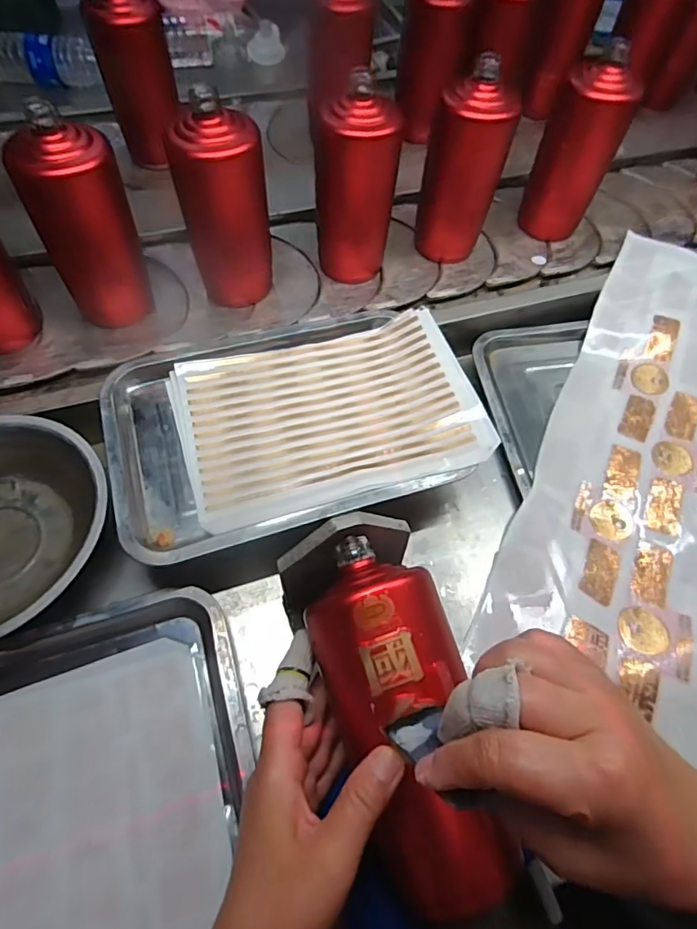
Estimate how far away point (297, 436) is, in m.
0.445
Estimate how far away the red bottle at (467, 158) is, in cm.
55.8
